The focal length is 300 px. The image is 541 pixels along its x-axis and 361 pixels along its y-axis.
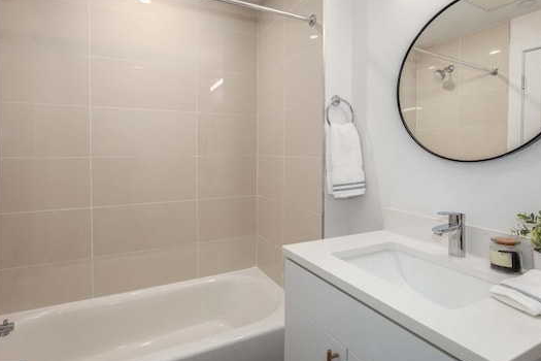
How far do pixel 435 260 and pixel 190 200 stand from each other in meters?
1.52

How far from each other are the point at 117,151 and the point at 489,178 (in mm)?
1882

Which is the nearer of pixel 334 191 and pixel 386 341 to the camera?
pixel 386 341

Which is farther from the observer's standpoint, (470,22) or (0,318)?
(0,318)

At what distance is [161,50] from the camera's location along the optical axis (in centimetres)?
187

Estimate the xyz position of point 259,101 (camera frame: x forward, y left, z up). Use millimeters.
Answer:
(2142, 77, 581)

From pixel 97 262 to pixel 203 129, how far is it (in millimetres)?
1035

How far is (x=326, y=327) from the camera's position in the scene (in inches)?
35.6

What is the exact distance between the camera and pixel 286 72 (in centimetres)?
178

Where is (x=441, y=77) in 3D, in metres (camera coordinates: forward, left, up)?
(1.11, -0.67, 0.40)

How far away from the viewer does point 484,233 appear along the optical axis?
0.98 meters

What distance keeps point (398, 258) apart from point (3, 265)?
1984mm

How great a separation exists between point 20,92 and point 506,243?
2.26 metres

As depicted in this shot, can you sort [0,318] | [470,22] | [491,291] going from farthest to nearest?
[0,318] → [470,22] → [491,291]

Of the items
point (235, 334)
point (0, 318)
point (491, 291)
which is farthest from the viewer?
point (0, 318)

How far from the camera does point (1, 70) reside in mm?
1568

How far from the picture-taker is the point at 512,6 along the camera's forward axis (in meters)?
0.88

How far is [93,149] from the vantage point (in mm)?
1772

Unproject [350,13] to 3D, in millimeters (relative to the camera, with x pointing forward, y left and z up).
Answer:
(1508, -430, 885)

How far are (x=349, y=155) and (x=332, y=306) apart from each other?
771 millimetres

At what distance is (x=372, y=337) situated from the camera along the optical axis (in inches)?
29.1

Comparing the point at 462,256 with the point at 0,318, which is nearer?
the point at 462,256

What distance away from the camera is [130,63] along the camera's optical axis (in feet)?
5.93
